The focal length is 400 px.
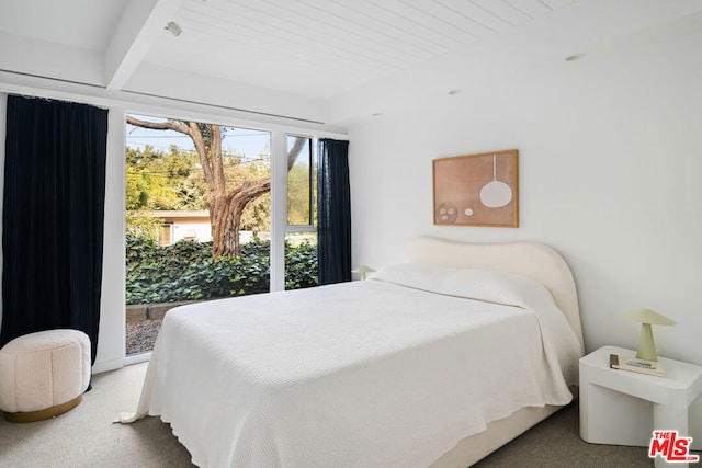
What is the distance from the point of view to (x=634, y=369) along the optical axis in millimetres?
2041

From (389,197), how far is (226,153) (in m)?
1.88

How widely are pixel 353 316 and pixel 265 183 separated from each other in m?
2.58

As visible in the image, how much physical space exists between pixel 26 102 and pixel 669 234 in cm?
420

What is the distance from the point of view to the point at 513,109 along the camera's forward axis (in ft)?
9.93

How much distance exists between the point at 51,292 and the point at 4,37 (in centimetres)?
176

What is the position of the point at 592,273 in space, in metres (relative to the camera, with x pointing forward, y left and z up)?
(2.62, -1.58, -0.26)

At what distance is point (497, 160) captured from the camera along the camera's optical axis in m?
3.11

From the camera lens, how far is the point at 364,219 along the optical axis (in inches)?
172

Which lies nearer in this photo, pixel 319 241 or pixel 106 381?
pixel 106 381

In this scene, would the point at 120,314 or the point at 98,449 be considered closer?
the point at 98,449

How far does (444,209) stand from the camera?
3.52m

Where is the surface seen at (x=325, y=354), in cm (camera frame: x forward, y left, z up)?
(168, 11, -50)

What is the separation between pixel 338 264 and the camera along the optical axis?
14.3ft

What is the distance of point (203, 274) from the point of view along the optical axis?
4.32m

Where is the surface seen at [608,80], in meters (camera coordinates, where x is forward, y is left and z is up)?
(2.53, -1.62, 0.97)

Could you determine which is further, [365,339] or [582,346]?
[582,346]

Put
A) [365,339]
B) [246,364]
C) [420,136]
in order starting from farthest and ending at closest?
[420,136] → [365,339] → [246,364]

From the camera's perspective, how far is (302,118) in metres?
4.16

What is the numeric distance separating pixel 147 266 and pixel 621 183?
3.97 m

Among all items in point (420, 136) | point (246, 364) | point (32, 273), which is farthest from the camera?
point (420, 136)

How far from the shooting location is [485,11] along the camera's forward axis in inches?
94.3

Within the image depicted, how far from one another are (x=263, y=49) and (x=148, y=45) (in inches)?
35.0
